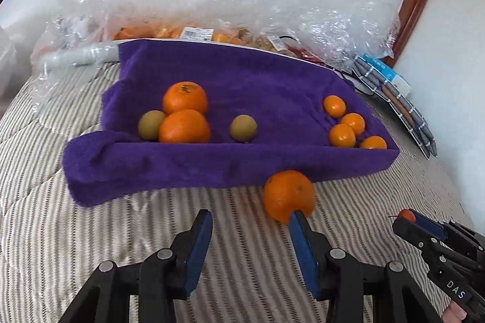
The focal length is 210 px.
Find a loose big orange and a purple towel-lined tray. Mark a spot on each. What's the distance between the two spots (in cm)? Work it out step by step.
Loose big orange: pixel (288, 195), depth ≈ 13.9 cm
Purple towel-lined tray: pixel (221, 165), depth ≈ 14.4 cm
Difference in the image plane ≈ 5.1 cm
Depth difference = 14.4 - 13.9 = 0.5 cm
Straight-line distance = sqrt(difference in the image plane^2 + depth difference^2) = sqrt(5.1^2 + 0.5^2) = 5.1 cm
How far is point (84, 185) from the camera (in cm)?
10.6
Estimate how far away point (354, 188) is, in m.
0.207
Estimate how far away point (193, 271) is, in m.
0.074
